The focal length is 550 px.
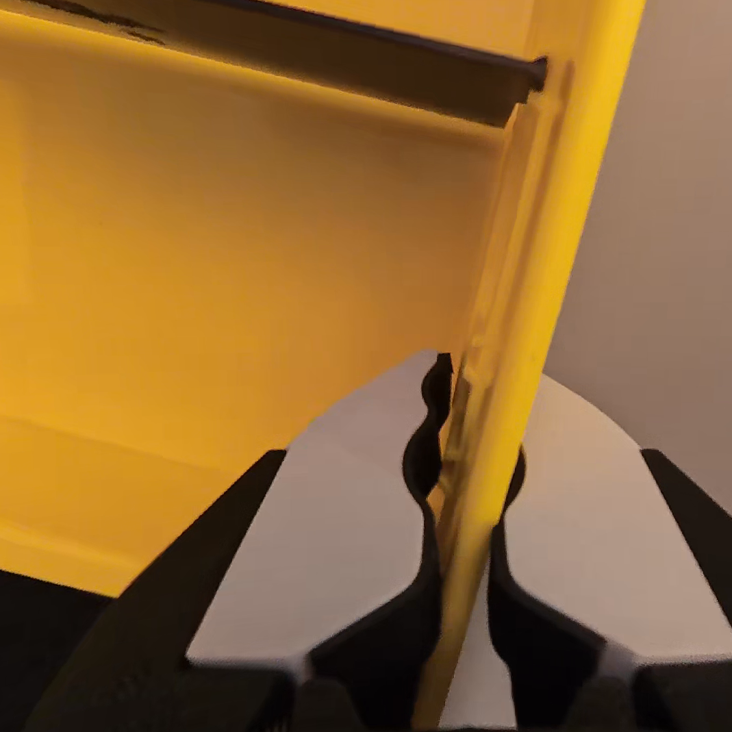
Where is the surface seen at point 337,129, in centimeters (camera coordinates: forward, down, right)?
(16.5, -6.6, -0.5)

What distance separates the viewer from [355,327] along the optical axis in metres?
0.180

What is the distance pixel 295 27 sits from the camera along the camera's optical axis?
10.4 centimetres

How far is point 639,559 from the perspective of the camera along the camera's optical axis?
69 millimetres

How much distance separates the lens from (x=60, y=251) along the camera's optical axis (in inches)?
7.83

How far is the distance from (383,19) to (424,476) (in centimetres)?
12.5

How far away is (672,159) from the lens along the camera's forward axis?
14.3 centimetres

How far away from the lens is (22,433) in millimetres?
213

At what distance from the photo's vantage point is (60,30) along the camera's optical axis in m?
0.180

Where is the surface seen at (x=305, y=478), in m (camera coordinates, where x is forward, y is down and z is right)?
(0.093, 0.019, -0.008)

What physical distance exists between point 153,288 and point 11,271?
0.152 feet

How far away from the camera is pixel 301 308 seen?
0.183 metres

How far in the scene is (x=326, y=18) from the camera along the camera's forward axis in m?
0.097

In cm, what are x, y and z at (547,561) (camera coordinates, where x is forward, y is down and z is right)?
(7.1, 2.7, 2.5)
